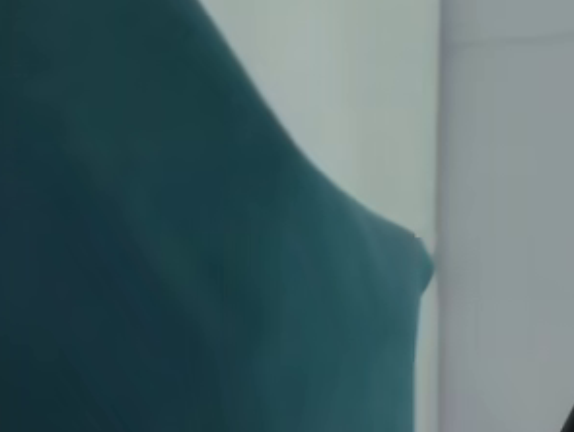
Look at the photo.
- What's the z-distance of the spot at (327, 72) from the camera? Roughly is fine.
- 58 centimetres.
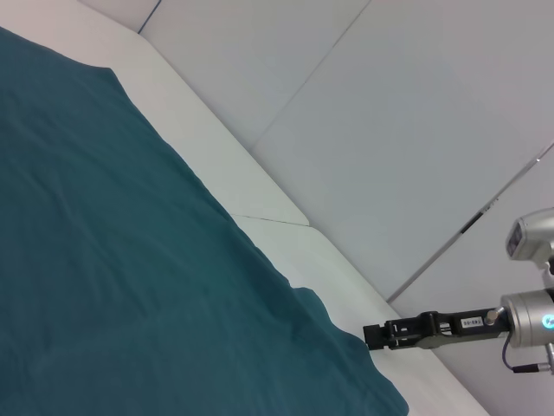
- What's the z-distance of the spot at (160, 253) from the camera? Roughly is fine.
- 47 centimetres.
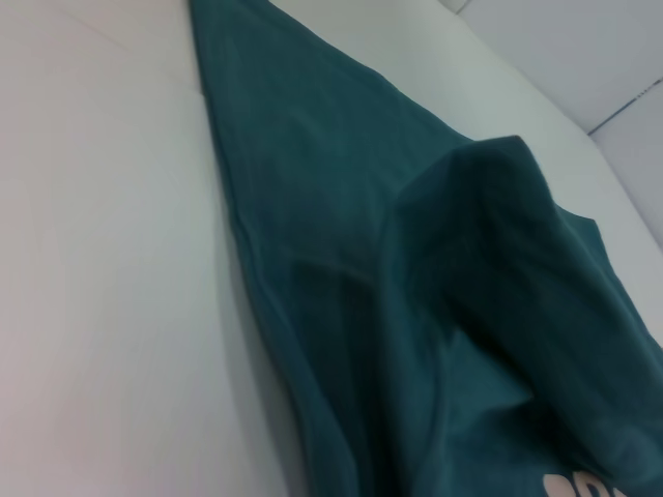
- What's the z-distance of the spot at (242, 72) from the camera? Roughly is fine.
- 36 centimetres.
